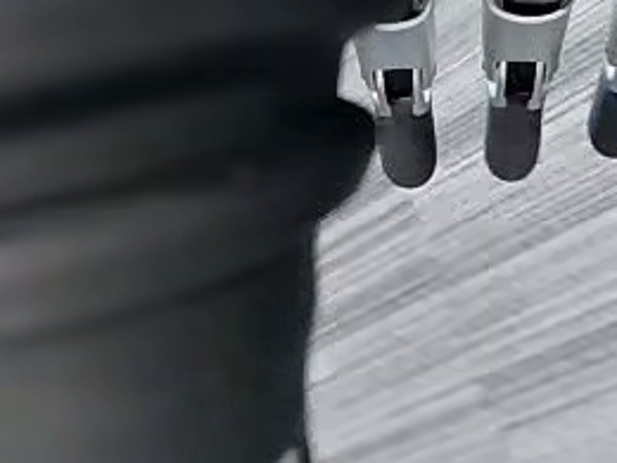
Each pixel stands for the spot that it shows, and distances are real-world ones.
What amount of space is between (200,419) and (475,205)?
638 mm

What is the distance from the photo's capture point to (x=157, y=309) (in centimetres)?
5.9

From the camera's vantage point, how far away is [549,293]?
62.8 centimetres

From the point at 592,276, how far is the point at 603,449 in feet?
0.500

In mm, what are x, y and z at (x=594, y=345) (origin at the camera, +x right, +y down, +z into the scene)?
(249, 103, 599)

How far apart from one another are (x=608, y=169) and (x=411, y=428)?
0.334m

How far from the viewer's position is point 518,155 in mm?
175

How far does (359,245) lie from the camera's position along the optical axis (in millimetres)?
776

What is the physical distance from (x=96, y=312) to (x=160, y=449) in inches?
0.56

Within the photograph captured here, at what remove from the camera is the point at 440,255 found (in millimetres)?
707

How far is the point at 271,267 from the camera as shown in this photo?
0.064m

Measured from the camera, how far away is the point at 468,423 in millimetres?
691

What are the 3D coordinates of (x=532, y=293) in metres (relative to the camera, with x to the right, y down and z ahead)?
(0.204, 0.059, 0.638)

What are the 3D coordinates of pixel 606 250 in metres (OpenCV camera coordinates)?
(0.257, 0.018, 0.590)

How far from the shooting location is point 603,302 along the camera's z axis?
59.1 cm

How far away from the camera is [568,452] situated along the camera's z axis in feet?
2.032

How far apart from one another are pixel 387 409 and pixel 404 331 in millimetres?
86
